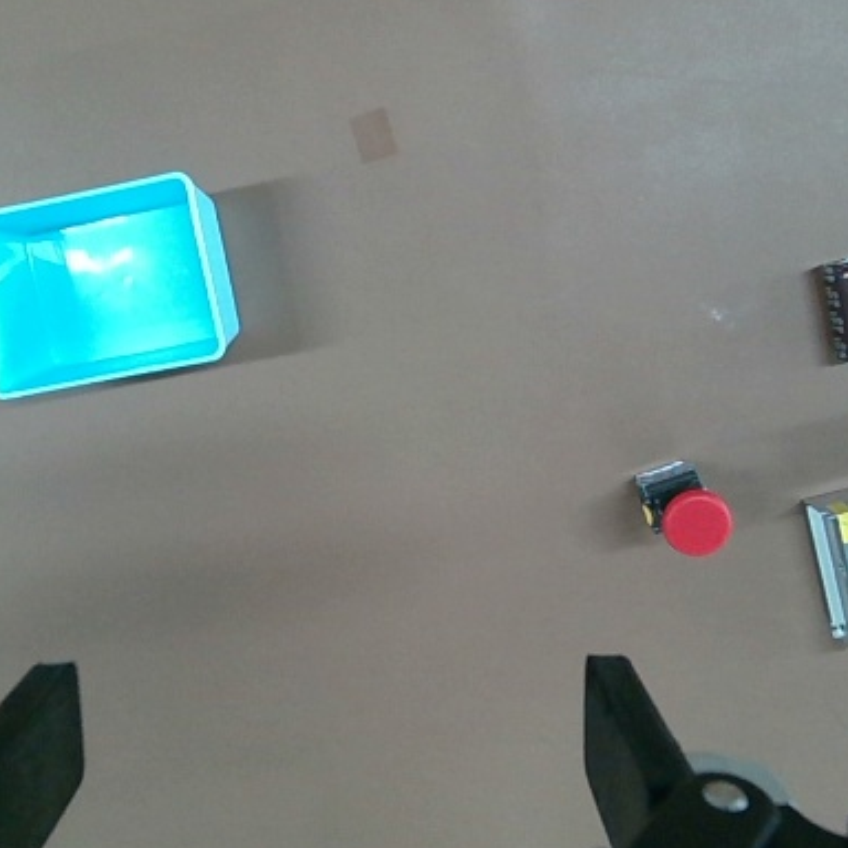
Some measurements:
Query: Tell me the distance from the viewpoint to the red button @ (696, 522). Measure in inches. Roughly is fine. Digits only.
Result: 19
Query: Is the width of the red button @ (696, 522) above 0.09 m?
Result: No
